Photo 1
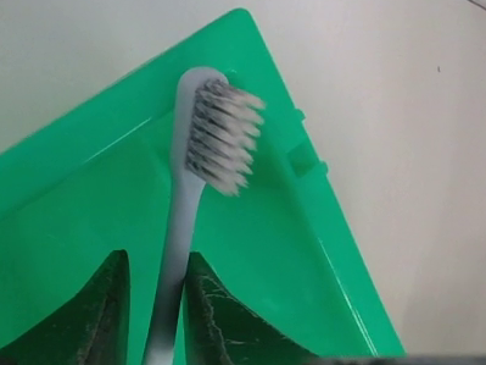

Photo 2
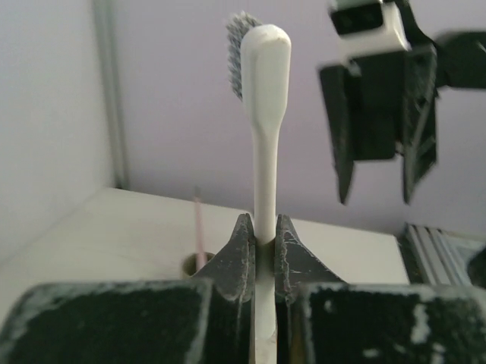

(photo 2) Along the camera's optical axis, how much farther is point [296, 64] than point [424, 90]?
42.6 cm

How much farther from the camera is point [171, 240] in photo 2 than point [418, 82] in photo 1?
42.5 cm

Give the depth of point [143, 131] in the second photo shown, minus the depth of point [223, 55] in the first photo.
70.3 cm

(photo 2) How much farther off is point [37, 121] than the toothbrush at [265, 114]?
52.1 cm

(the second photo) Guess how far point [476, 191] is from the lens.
69.4 cm

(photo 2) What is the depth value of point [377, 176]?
73.3 cm

